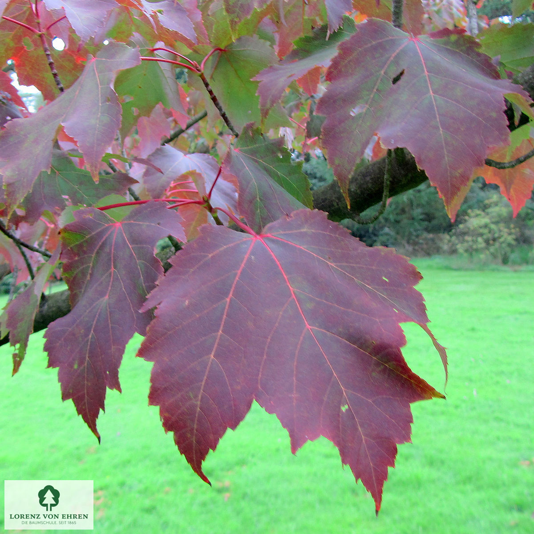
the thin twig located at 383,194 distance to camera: 31.8 cm
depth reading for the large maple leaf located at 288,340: 22.1 cm
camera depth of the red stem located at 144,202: 28.0 cm
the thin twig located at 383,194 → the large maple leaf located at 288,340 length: 12.8 cm
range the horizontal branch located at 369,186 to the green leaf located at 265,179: 9.2 cm
